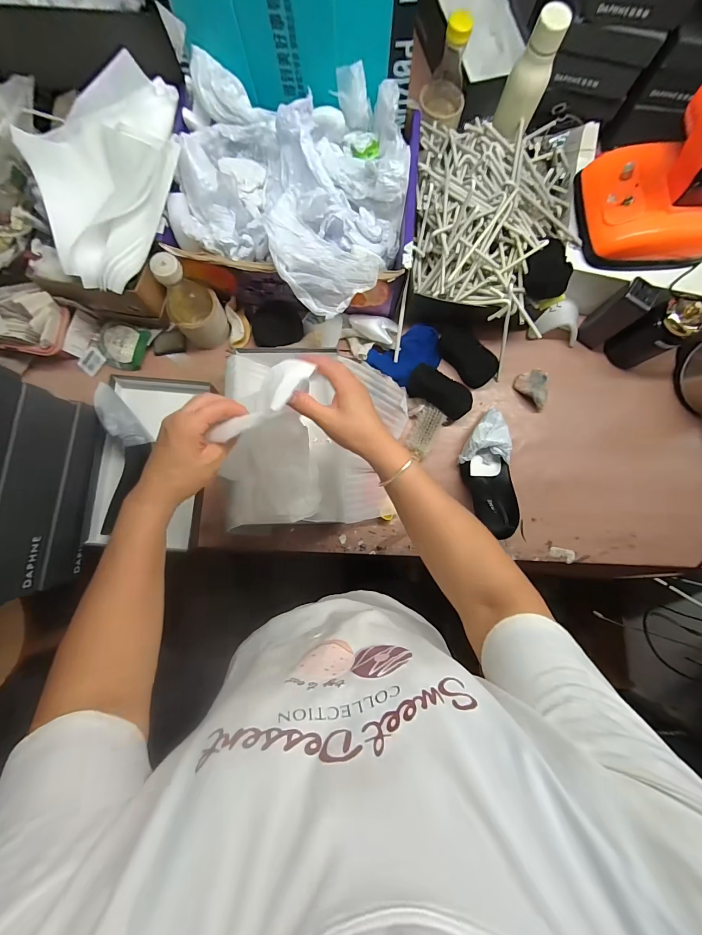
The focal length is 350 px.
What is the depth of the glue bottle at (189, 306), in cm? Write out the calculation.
Edge pixels: (162, 251), (214, 349)
True span ≈ 18.8 cm
Span in pixels = √((214 - 162)² + (349 - 251)²) = 111 px
Distance from the camera = focal length · true span / span in pixels = 350 · 18.8 / 111 = 59.3 cm
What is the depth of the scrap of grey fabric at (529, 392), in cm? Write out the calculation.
Edge pixels: (536, 369), (536, 411)
True span ≈ 8.2 cm
Span in pixels = 411 - 369 = 42 px
Distance from the camera = focal length · true span / span in pixels = 350 · 8.2 / 42 = 68.3 cm
